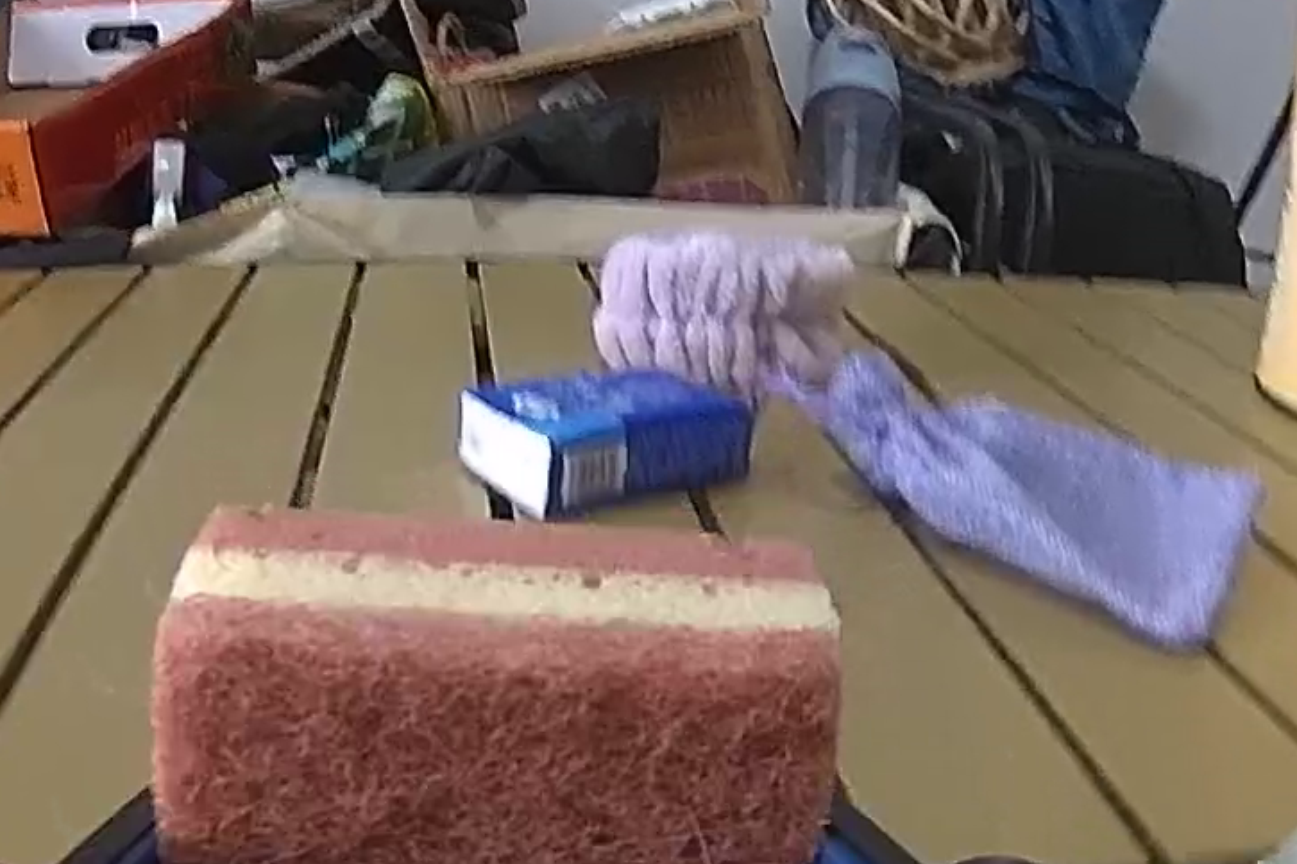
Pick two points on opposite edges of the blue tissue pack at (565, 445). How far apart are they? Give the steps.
Actual size: about 9.0 cm
Edge pixels: (461, 458), (752, 423)
Size in the image = sqrt((752 - 461)^2 + (458 - 423)^2) = 293 px
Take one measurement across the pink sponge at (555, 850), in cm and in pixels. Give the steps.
Actual size: about 6.4 cm
Edge pixels: (161, 850), (813, 850)
Size in the image = 813 - 161 = 652 px
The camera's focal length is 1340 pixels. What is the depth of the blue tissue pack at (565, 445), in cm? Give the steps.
Depth = focal length * actual size / size in the image = 1340 * 9.0 / 293 = 41.2 cm
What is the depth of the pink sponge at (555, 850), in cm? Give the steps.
Depth = focal length * actual size / size in the image = 1340 * 6.4 / 652 = 13.2 cm
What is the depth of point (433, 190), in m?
0.77
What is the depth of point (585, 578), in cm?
12.8
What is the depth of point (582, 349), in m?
0.57
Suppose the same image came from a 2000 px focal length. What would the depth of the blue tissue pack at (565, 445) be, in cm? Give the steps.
Depth = focal length * actual size / size in the image = 2000 * 9.0 / 293 = 61.4 cm
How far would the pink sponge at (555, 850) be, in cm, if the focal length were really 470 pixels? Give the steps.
Depth = focal length * actual size / size in the image = 470 * 6.4 / 652 = 4.6 cm
